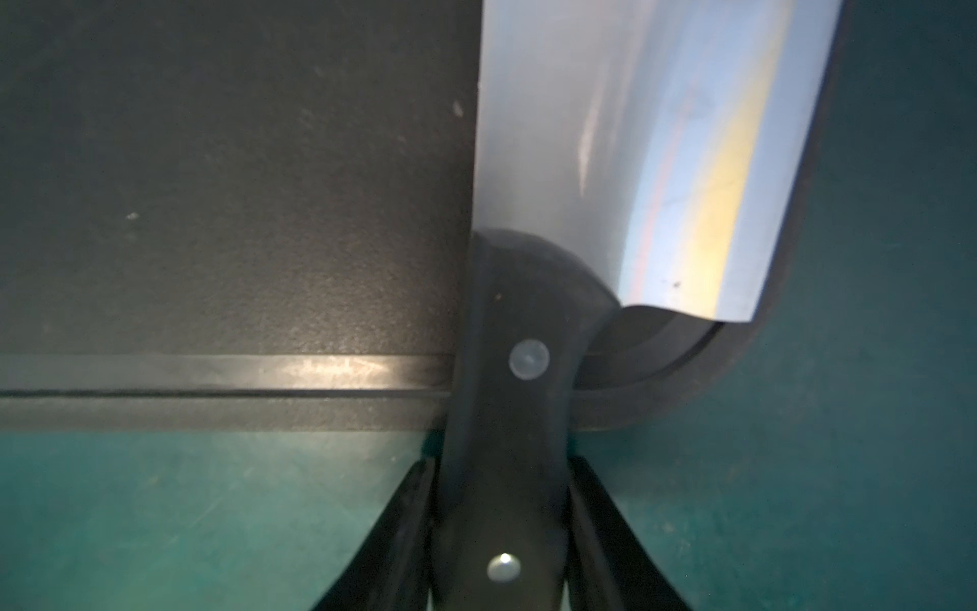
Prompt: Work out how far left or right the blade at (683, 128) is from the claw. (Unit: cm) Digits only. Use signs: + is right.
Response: 3.4

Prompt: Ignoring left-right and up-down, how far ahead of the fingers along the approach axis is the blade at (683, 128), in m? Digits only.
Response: 0.014

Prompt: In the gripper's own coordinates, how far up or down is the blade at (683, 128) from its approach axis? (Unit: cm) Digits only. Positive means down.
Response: -8.6

